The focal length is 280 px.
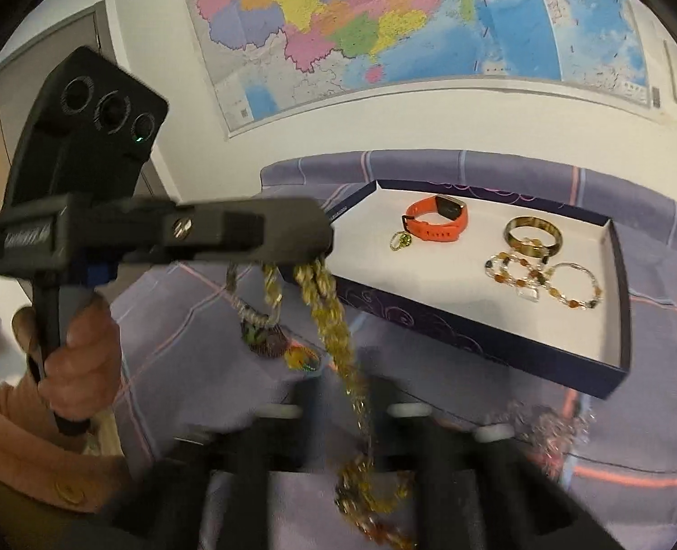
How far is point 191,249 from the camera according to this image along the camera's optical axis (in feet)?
0.23

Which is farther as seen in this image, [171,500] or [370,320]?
[370,320]

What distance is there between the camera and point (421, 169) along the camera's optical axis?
1.260ft

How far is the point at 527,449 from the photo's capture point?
0.10m

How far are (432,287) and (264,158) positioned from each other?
1.950 feet

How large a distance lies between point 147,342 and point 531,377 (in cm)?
36.2

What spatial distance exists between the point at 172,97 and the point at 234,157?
44.1 cm

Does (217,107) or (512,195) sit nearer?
(512,195)

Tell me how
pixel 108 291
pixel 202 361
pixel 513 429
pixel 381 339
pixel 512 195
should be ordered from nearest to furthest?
pixel 513 429 < pixel 381 339 < pixel 202 361 < pixel 512 195 < pixel 108 291

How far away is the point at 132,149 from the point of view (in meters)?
0.11

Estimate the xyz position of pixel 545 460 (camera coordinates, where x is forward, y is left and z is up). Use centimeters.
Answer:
(8.8, -10.7, -9.4)

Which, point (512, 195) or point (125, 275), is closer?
point (512, 195)

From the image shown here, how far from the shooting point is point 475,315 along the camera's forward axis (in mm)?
179

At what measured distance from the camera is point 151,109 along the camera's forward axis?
0.11 meters

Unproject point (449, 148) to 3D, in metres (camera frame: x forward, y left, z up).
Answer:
(0.357, -0.163, 0.189)

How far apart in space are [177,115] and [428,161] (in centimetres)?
95.1

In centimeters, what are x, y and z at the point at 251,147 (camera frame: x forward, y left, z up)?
(64.8, 22.6, 33.7)

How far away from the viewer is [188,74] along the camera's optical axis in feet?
1.96

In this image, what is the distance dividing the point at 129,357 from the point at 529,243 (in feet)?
1.41

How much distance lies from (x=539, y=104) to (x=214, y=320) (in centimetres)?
45.9

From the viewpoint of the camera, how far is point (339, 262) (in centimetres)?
27.3

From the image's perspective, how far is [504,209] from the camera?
0.25m

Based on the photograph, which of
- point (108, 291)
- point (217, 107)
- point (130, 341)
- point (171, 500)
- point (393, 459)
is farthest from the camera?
point (108, 291)
